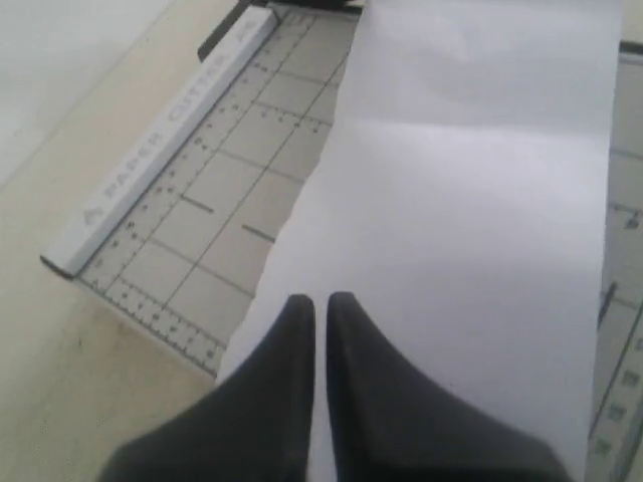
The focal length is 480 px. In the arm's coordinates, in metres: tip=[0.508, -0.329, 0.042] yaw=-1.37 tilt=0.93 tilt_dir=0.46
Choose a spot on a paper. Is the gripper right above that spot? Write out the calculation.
Paper: pixel (449, 206)
Where the gripper would land: (350, 370)
Error right in the image ≈ 0.038 m
Error up in the image ≈ 0.057 m
Image right, in the arm's axes = (cos(yaw), sin(yaw)) = (cos(-1.37), sin(-1.37)) = (0.199, -0.980)
Image up, in the arm's axes = (-sin(yaw), cos(yaw)) = (0.980, 0.199)
Move = error right · image right + error up · image up = 0.038 · (0.199, -0.980) + 0.057 · (0.980, 0.199) = (0.063, -0.026) m
Goal = tip + move = (0.508, -0.329) + (0.063, -0.026) = (0.571, -0.355) m
Length of the move = √(0.063² + (-0.026)²) = 0.068 m
Lined up (within 0.02 m)? 0.068 ≥ 0.02, so no
